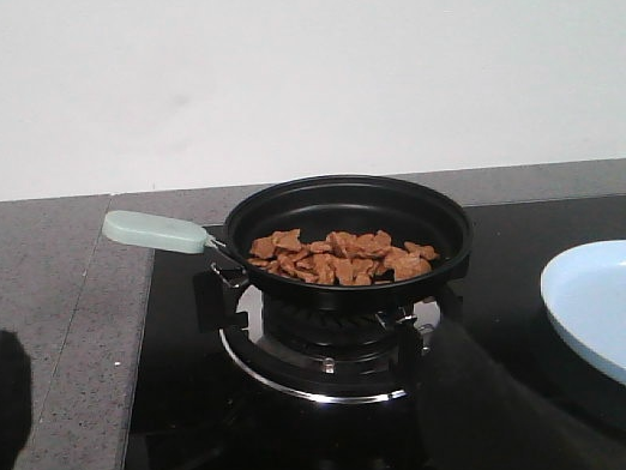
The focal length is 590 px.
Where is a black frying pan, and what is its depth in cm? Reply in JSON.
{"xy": [357, 204], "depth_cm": 47.0}
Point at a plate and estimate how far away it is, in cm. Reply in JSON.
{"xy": [584, 281], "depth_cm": 45.4}
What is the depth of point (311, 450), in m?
0.34
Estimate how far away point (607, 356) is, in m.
0.36
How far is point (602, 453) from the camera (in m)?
0.07
